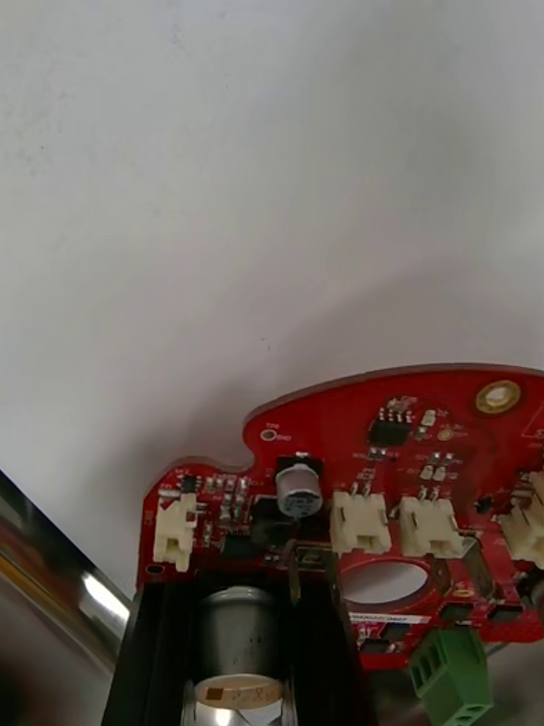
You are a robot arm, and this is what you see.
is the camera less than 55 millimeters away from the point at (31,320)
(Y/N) N
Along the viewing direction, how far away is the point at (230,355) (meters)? 0.11 meters
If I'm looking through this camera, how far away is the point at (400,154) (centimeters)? 10 centimeters
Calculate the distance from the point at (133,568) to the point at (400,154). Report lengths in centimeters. 10 centimeters
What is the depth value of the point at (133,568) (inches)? 5 inches
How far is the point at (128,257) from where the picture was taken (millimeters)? 96 millimeters
